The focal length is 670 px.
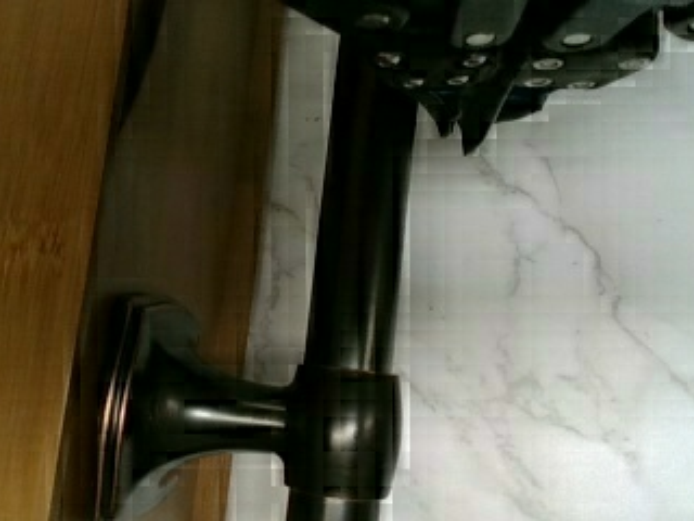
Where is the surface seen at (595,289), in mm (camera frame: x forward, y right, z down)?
(234, 85, 10)

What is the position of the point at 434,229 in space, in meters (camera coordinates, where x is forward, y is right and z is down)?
(0.241, 0.031, -0.011)

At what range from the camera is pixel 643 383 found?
22.9 centimetres

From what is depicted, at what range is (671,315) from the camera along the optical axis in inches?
9.09

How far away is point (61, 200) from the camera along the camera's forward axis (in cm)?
10.1

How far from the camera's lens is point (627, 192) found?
23.9 cm

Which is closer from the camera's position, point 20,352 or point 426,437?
point 20,352

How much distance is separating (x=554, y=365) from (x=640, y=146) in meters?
0.084

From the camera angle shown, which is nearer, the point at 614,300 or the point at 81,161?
the point at 81,161

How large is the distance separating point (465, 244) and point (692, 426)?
9.5cm

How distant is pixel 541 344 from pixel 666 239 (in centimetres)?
5.6

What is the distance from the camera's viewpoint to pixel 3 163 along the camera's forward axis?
10.0cm

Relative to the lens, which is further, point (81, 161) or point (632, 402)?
point (632, 402)

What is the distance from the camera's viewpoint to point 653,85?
243mm

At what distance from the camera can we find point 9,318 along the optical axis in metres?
0.101

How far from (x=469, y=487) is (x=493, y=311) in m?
0.060

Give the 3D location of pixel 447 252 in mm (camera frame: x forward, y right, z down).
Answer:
(239, 36, -3)

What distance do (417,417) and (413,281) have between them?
47 millimetres

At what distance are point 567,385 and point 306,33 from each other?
151mm

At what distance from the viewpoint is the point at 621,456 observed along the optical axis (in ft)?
0.741

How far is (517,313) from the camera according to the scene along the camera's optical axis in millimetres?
235
